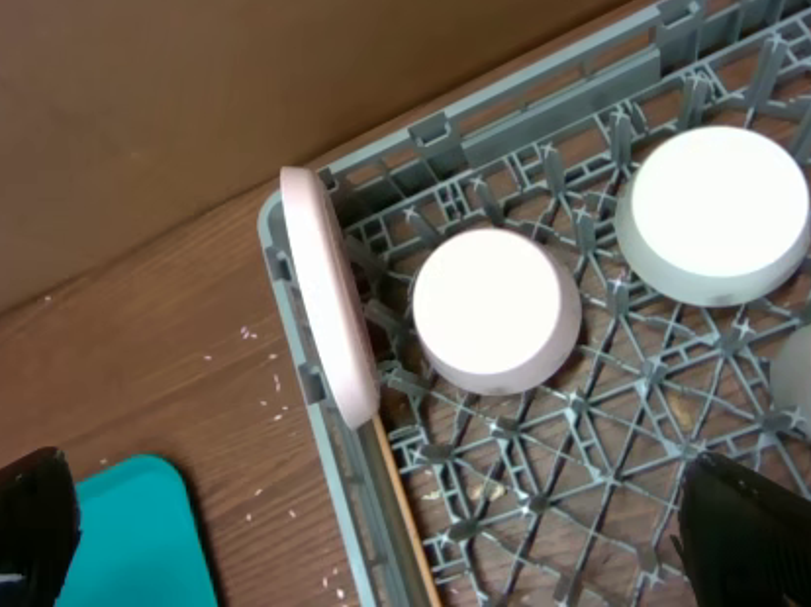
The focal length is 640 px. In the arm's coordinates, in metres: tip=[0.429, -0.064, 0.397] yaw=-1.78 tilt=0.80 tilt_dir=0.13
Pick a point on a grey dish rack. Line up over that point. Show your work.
Grey dish rack: pixel (578, 470)
Spot straight below the gripper: (558, 462)
Error right in the image ≈ 0.012 m
Error up in the image ≈ -0.006 m
Image right, in the arm's axes = (cos(yaw), sin(yaw)) = (cos(-1.78), sin(-1.78)) = (-0.208, -0.978)
Image up, in the arm's axes = (-sin(yaw), cos(yaw)) = (0.978, -0.208)
Move = error right × image right + error up × image up = 0.012 × (-0.208, -0.978) + (-0.006) × (0.978, -0.208) = (-0.008, -0.010) m
Target = tip + move = (0.429, -0.064) + (-0.008, -0.010) = (0.421, -0.074) m
Length of the move = √((-0.008)² + (-0.010)²) = 0.013 m
Already lined up (within 0.02 m)? 0.013 < 0.02, so yes
